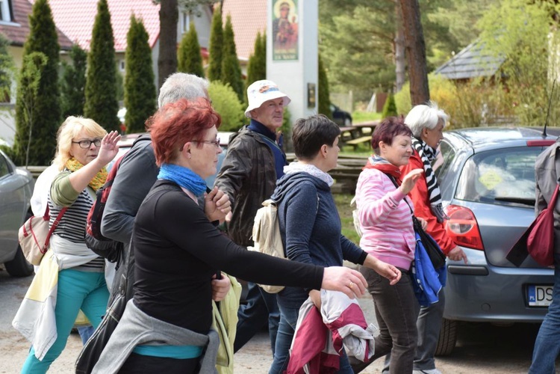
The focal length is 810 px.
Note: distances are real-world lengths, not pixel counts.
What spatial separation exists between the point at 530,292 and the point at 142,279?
337 centimetres

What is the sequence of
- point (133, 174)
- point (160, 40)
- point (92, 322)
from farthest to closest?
point (160, 40)
point (92, 322)
point (133, 174)

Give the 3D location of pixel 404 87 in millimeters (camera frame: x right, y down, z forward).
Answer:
(5236, -4198, 34188)

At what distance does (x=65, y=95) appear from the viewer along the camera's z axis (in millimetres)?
24844

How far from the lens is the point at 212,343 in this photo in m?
2.92

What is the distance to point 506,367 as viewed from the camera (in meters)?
5.88

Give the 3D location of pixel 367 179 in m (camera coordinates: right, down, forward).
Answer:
(0.49, -0.04, 4.50)

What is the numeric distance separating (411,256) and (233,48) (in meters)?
25.9

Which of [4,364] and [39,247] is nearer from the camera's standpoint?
[39,247]

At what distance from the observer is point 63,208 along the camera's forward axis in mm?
4559

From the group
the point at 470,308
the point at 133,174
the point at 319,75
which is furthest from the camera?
the point at 319,75

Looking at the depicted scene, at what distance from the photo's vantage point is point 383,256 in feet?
15.0

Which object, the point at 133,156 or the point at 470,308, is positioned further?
the point at 470,308

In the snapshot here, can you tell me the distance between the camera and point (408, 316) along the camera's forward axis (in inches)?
176

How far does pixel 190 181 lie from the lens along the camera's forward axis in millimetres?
2852

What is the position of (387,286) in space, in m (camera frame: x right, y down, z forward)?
(0.59, 0.55, 4.47)

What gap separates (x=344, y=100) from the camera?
63.2m

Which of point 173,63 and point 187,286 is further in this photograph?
point 173,63

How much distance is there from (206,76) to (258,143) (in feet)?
82.4

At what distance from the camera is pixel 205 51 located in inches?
1836

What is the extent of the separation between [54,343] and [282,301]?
4.16 feet

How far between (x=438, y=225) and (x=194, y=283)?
276 centimetres

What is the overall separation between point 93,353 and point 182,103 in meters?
1.00
